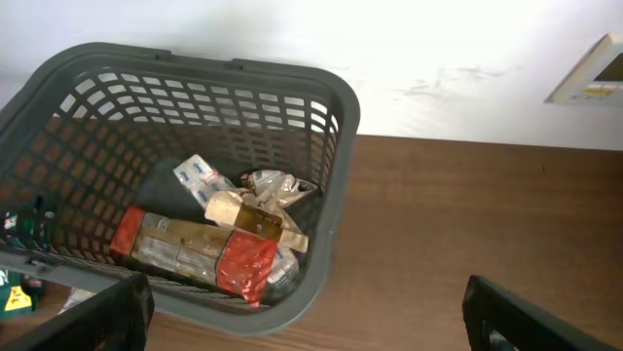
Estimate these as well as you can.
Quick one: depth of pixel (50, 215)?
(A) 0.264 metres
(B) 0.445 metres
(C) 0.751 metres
B
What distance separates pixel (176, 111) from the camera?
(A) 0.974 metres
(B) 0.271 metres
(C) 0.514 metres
C
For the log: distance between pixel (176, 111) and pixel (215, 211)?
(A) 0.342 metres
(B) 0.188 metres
B
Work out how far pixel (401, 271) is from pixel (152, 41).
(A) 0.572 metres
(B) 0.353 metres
A
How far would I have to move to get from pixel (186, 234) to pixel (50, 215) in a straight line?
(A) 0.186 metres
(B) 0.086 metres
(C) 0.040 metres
A
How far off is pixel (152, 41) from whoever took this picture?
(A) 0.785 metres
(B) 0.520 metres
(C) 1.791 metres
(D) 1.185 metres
B
